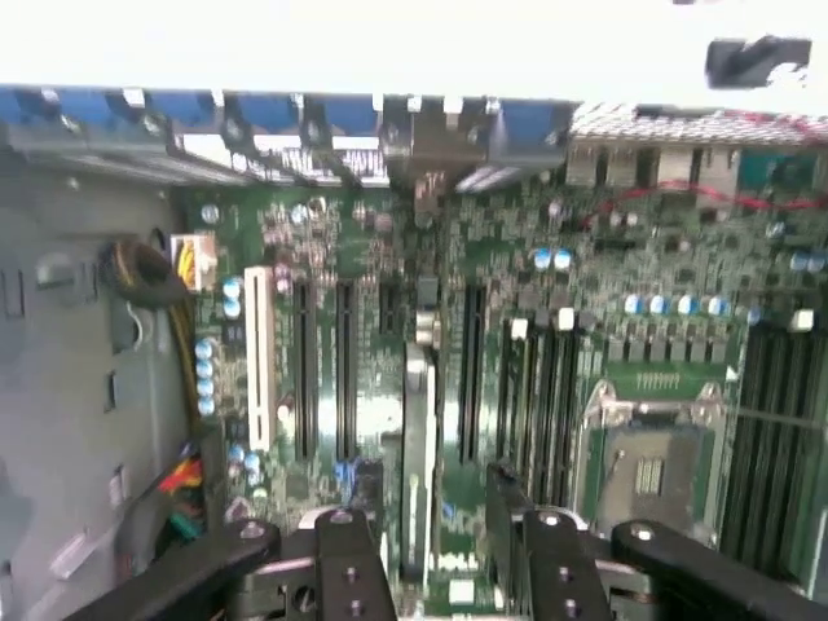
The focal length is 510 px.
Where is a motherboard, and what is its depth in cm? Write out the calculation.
Location: (556, 326)
Opposite edges: (206, 420), (798, 336)
Apparent span = √((798 − 206)² + (420 − 336)²) = 598 px
Physical span ≈ 29.7 cm
Distance = focal length × physical span ÷ apparent span = 510 × 29.7 ÷ 598 = 25.3 cm
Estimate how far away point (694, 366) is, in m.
0.256
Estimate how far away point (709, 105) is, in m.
0.092
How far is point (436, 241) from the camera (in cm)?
24.3
